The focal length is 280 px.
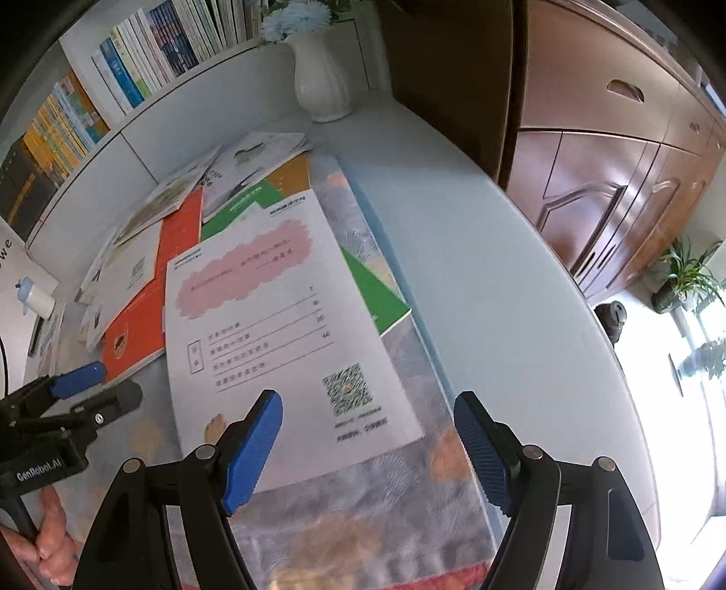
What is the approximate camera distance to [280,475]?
0.509 ft

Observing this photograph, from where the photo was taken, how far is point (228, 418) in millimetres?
176

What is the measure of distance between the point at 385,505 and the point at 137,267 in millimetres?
358

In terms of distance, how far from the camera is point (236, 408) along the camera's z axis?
0.586 ft

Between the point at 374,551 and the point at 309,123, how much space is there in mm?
543

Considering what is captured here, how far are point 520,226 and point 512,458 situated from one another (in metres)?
0.217

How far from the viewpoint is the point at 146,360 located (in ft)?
0.669

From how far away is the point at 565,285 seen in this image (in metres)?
0.184

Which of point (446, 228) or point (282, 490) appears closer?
point (282, 490)

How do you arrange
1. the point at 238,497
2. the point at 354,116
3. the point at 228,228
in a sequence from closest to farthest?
the point at 238,497 < the point at 228,228 < the point at 354,116

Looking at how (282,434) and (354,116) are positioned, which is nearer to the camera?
(282,434)

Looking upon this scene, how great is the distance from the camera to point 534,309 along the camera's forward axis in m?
0.178

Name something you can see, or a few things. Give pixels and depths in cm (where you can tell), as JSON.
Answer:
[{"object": "green book", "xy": [363, 286], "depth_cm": 19.9}, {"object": "small bottle", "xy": [34, 297]}, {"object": "brown wooden cabinet", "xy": [613, 159]}, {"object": "pale table", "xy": [477, 254], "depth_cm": 20.6}, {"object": "white vase", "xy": [322, 86], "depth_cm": 31.3}, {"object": "orange book", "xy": [141, 313], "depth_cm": 22.1}]

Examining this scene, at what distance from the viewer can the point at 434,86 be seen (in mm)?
258

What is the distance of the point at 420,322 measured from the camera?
18.6 cm

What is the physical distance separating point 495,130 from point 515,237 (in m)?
0.123

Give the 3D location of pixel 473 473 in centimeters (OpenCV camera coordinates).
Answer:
(6.3, 8.9, 13.7)

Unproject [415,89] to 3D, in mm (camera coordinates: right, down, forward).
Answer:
(74, -344, 305)
